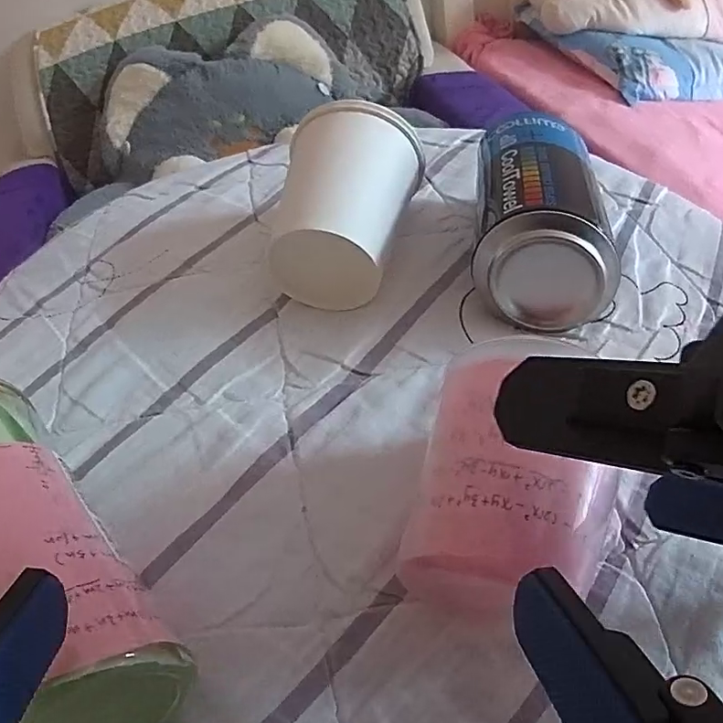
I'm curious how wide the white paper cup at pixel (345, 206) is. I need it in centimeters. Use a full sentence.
Width-wise, the white paper cup at pixel (345, 206) comes in at 5.6 centimeters.
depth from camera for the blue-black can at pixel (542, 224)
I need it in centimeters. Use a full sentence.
Looking through the camera, the blue-black can at pixel (542, 224) is about 19.5 centimeters away.
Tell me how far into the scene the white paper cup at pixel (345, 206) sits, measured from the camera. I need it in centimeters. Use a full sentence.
The white paper cup at pixel (345, 206) appears at a camera distance of 23.5 centimeters.
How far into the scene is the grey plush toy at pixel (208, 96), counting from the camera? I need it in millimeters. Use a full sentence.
The camera sees the grey plush toy at pixel (208, 96) at a depth of 749 millimeters.
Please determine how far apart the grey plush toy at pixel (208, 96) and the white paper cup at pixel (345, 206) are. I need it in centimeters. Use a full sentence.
The straight-line distance between the grey plush toy at pixel (208, 96) and the white paper cup at pixel (345, 206) is 66.0 centimeters.
